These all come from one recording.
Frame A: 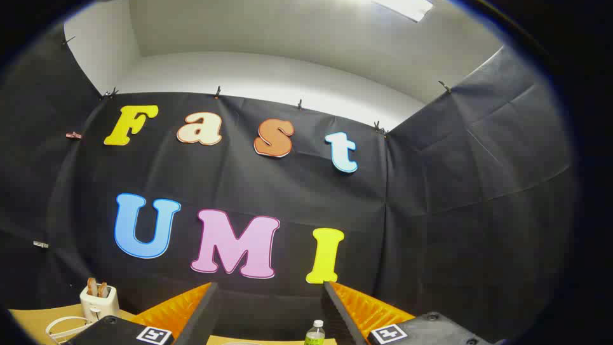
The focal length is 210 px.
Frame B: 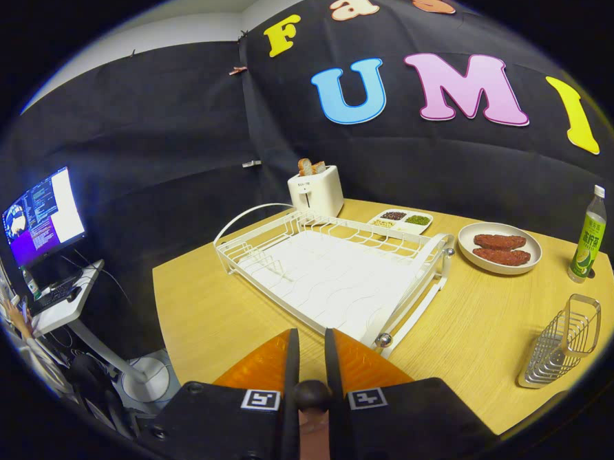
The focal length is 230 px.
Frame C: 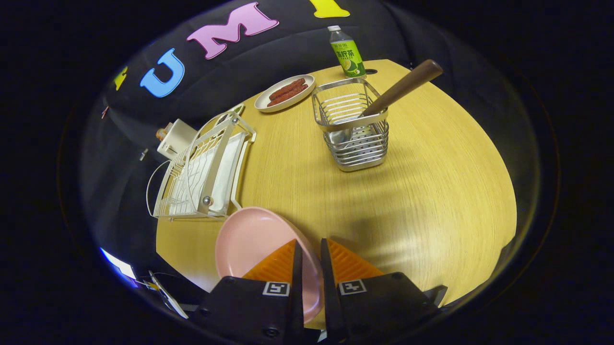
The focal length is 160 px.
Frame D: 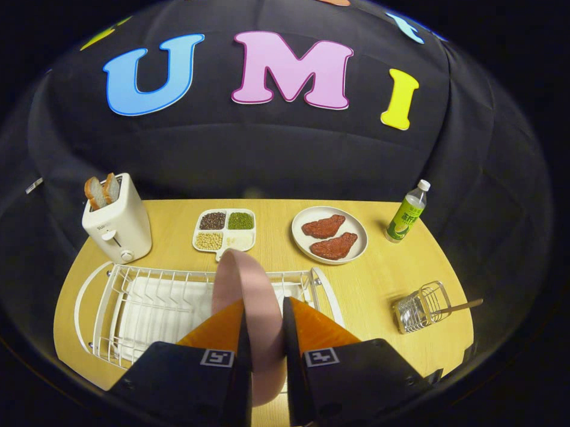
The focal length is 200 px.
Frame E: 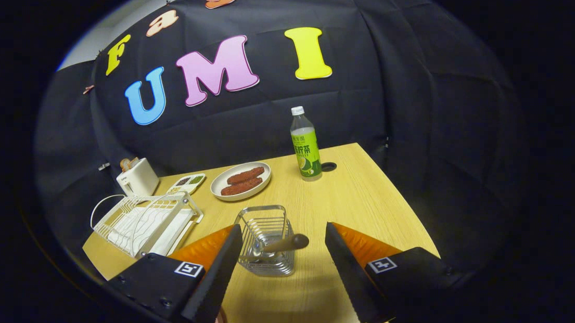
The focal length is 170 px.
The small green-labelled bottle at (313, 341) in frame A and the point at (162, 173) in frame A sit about 38.1 inches from each other.
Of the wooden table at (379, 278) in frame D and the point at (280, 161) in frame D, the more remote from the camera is the point at (280, 161) in frame D.
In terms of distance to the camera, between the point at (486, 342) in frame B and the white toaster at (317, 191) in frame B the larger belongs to the white toaster at (317, 191) in frame B.
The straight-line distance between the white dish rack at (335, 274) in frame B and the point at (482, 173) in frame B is 21.9 inches.
